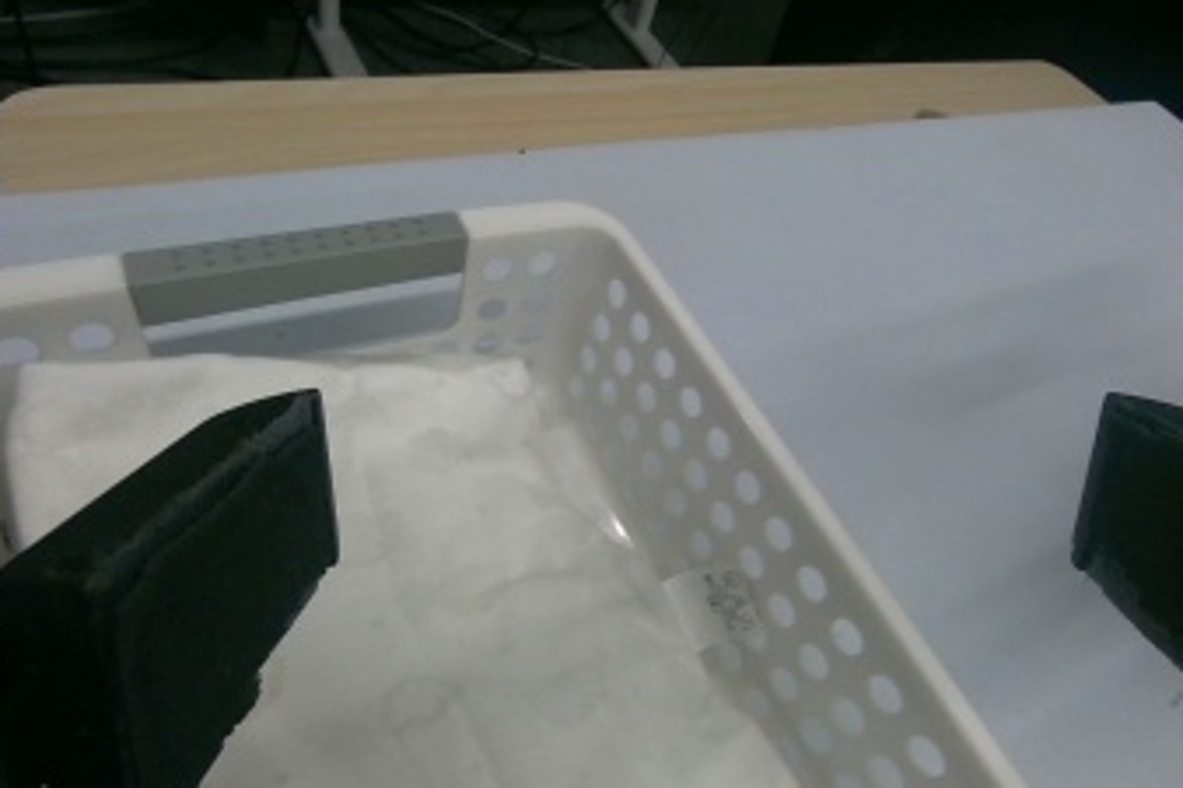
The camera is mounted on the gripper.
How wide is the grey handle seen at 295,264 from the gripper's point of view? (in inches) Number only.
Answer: 0.7
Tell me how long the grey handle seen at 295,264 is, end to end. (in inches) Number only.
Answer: 3.1
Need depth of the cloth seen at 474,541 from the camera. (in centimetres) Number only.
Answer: 20.9
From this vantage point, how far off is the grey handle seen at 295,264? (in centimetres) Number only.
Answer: 18.5
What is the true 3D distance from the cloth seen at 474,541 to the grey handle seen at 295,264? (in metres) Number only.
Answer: 0.086
